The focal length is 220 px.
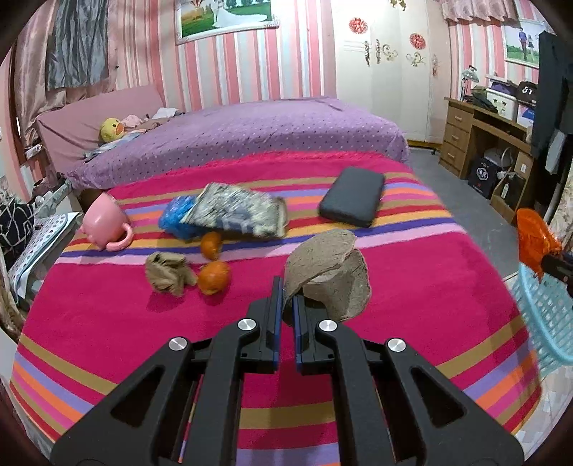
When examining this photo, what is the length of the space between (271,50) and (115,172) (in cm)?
232.6

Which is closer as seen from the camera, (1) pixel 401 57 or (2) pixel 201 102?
(1) pixel 401 57

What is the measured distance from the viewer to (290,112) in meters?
1.184

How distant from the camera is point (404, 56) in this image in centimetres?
162.5

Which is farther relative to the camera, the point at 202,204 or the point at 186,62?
the point at 186,62

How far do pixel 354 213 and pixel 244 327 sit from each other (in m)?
0.243

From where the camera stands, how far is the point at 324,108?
1350mm

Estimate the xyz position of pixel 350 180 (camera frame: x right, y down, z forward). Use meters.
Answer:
(0.104, -0.078, 0.350)

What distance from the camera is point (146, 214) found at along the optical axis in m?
0.334

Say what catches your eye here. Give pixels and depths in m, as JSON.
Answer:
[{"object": "dark flat case", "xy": [352, 200], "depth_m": 0.307}, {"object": "printed packet", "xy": [236, 213], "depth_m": 0.265}, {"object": "blue wrapper", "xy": [177, 215], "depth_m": 0.251}, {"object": "striped blanket", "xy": [412, 287], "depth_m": 0.199}, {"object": "crumpled brown paper wad", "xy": [168, 274], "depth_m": 0.197}, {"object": "pink mug", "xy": [105, 222], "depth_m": 0.252}]

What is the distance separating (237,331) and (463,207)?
1.722 m

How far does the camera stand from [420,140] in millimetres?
2211

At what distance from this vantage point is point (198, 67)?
2.107m

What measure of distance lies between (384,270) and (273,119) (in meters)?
0.999

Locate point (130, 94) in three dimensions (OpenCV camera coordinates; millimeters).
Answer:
(-1724, -1474, 1658)

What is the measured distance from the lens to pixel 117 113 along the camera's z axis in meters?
1.466

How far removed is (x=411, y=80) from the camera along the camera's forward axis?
1.785 m

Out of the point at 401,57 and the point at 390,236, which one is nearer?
the point at 390,236
